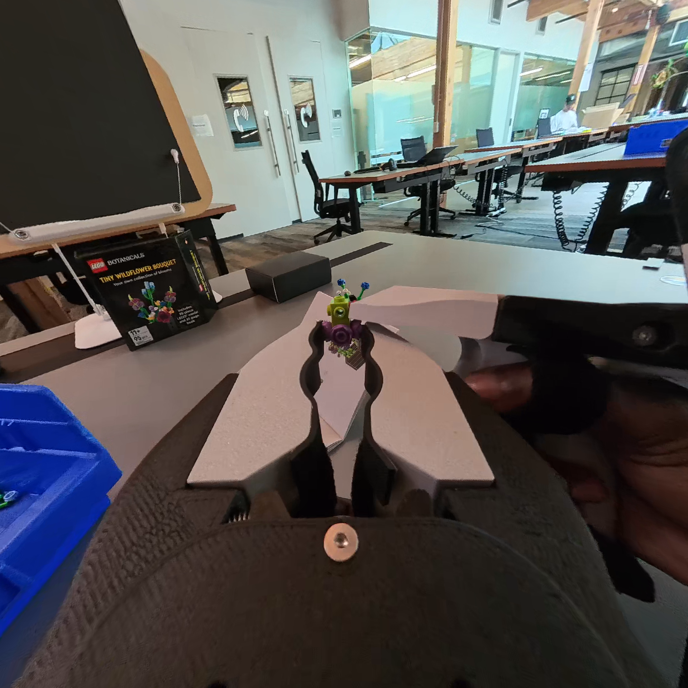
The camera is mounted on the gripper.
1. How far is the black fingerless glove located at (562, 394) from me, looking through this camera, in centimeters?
9.7 cm
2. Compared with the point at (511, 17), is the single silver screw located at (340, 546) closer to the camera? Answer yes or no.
Yes
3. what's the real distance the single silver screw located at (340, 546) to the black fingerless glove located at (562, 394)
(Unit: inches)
3.5 in
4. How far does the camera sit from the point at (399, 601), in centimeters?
4.3 cm
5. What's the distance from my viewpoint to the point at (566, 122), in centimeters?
418.8 cm
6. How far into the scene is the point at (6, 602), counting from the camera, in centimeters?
15.1 cm
